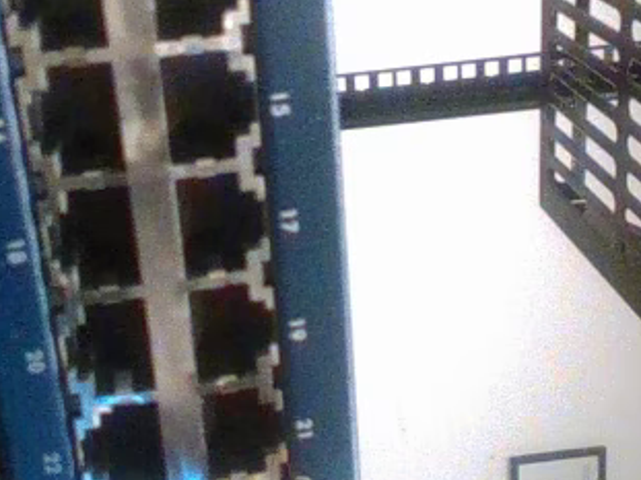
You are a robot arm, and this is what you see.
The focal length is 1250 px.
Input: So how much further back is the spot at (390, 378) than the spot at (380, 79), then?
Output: The spot at (390, 378) is 3459 mm farther back.
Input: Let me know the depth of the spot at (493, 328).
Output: That's 4297 mm.
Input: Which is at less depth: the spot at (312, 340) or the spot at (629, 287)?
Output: the spot at (312, 340)
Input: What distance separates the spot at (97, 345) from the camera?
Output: I'd estimate 149 mm.
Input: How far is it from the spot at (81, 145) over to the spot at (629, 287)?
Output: Somewhere around 391 mm.
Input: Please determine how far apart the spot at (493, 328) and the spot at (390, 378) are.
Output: They're about 401 mm apart.
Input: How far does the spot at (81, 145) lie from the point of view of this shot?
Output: Close to 139 mm.
